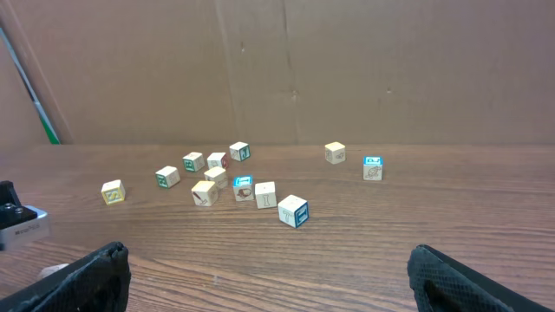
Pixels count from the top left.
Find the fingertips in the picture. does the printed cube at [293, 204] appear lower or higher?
higher
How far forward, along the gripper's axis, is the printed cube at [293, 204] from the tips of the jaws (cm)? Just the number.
25.5
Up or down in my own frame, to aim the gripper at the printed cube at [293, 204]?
down
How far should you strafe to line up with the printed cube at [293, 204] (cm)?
2.4 to the right
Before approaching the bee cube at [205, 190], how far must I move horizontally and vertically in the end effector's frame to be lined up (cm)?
11.6 to the left, 17.2 down
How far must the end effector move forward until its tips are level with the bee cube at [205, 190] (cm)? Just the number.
32.1
